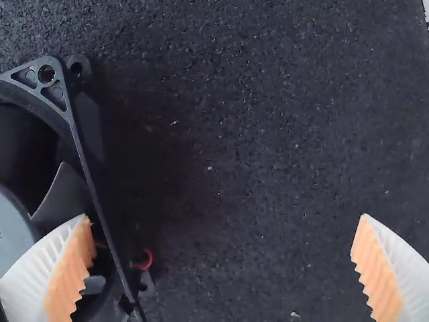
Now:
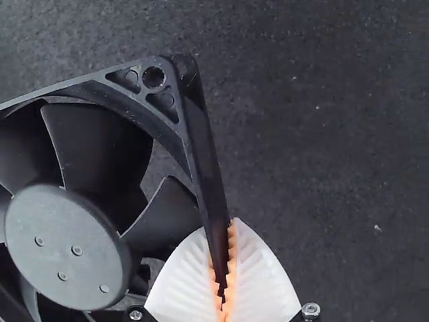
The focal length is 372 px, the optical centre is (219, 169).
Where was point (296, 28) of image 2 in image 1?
[180, 40]
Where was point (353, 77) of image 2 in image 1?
[271, 120]
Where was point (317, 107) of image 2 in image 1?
[208, 168]
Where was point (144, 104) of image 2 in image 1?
moved
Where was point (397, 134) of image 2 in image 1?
[335, 202]
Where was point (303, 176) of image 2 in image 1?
[187, 262]
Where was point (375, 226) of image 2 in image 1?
[292, 313]
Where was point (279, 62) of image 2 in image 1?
[149, 98]
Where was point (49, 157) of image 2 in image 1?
out of view
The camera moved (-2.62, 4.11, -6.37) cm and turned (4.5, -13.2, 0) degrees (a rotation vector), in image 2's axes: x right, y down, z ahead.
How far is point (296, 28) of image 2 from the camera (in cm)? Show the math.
In image 1: (180, 40)
Lens distortion: too large to triangulate
Depth by eye ≈ 17.3 cm
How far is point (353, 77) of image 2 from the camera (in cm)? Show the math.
In image 1: (271, 120)
Lens distortion: too large to triangulate
Depth by eye ≈ 17.5 cm
